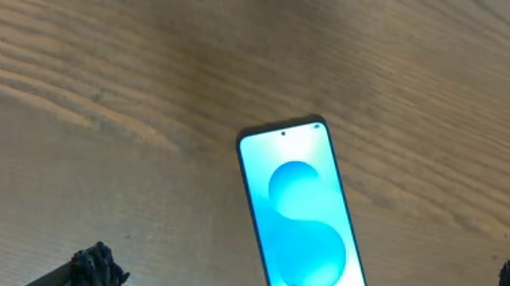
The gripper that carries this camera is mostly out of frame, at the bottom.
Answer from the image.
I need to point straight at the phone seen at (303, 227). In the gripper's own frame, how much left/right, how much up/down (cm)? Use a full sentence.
To center the phone seen at (303, 227) on the tool axis, the gripper moves 0.4 cm to the left and 14.4 cm down.
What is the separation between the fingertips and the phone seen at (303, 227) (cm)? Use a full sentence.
From the end effector fingertips to the phone seen at (303, 227) it is 24.4 cm.
